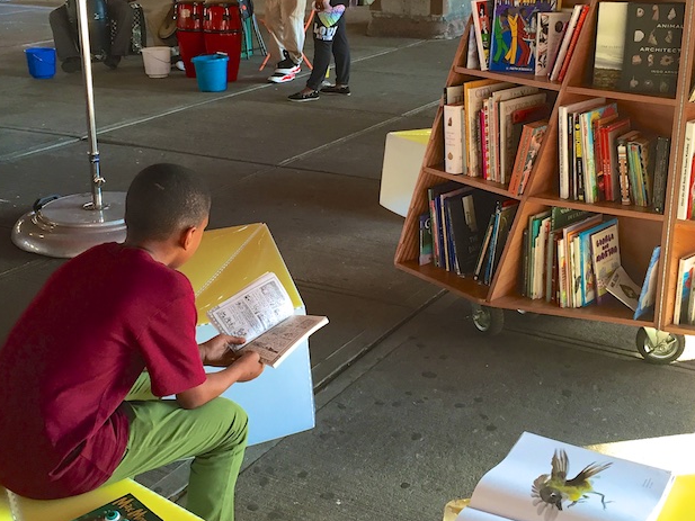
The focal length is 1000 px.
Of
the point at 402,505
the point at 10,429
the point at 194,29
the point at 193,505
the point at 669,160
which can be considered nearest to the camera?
the point at 10,429

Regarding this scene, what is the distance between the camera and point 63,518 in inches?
90.1

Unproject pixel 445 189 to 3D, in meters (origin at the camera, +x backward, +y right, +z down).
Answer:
(-4.51, 0.45, -0.32)

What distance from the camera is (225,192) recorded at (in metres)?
6.23

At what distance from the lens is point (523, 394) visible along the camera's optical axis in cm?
384

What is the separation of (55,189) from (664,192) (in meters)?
4.02

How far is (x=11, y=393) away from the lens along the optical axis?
7.48ft

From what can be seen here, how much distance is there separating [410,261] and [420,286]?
1.05ft

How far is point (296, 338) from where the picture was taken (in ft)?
9.27

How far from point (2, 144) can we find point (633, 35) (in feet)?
17.3

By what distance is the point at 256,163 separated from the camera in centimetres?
686

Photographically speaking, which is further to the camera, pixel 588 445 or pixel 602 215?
pixel 602 215

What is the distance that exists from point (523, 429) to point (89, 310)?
6.15ft

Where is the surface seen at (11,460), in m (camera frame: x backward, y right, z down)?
(-2.29, -0.75, 0.45)

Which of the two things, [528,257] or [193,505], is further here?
[528,257]

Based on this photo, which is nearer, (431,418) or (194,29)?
(431,418)

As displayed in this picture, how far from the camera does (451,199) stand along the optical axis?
4.41m

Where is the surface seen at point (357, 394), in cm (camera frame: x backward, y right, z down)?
(-388, 4, 51)

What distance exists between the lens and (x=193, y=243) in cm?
245

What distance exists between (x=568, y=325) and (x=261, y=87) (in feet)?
17.9

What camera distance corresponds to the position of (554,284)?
13.6ft

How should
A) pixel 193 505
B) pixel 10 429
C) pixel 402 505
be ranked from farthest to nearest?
pixel 402 505, pixel 193 505, pixel 10 429

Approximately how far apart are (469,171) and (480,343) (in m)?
0.74
